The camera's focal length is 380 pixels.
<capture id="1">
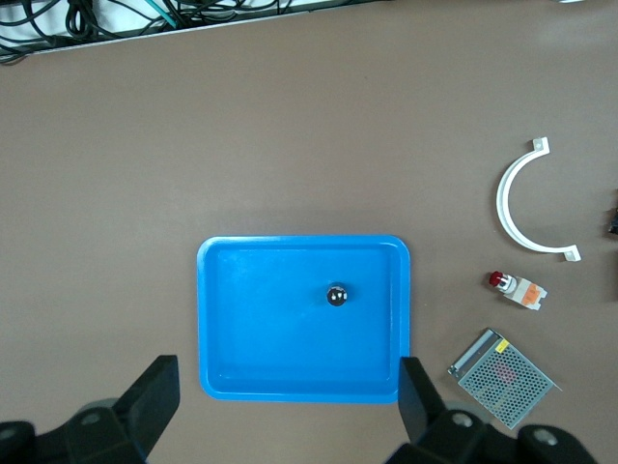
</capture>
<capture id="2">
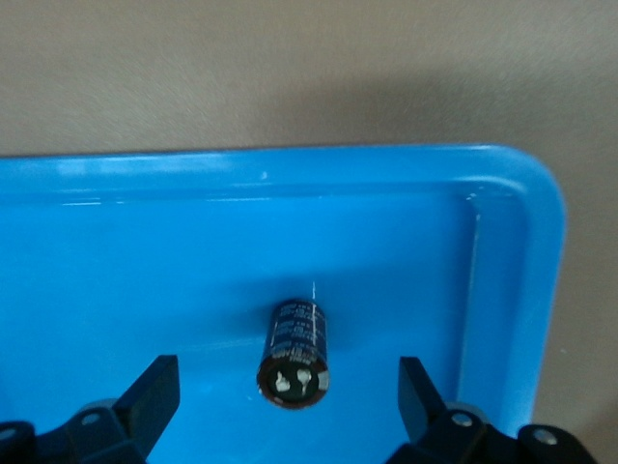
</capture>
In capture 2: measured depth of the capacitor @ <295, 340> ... 15.8 centimetres
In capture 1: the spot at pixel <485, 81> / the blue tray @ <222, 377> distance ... 64.0 centimetres
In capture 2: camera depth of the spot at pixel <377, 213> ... 18.1 centimetres
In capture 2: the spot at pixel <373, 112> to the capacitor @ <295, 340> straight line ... 10.6 centimetres
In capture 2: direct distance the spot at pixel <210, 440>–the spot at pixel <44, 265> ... 13.6 centimetres
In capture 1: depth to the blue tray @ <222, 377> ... 61.6 centimetres
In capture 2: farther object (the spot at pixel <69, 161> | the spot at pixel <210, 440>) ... the spot at pixel <210, 440>
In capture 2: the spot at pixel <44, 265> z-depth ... 19.0 centimetres
